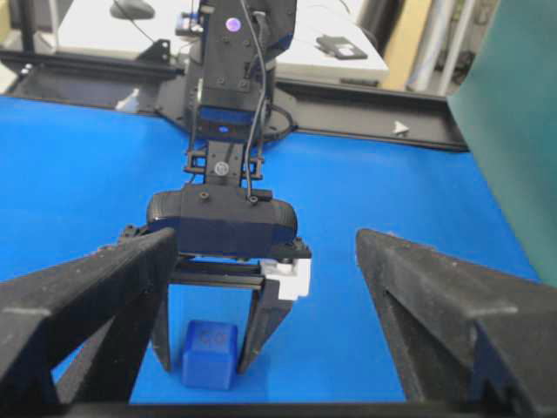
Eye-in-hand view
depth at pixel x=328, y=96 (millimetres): 927
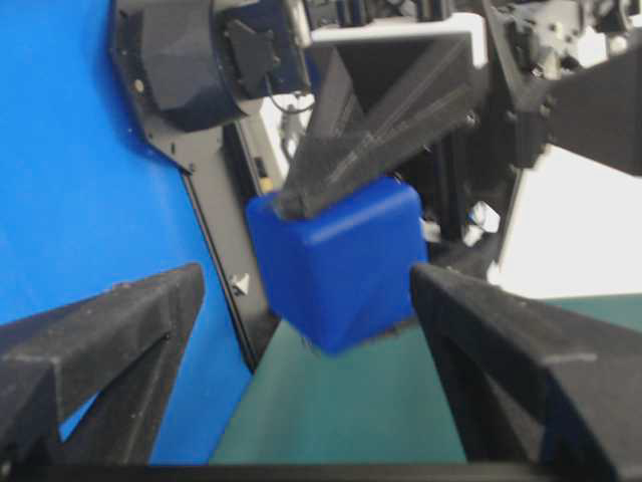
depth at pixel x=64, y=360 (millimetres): 89
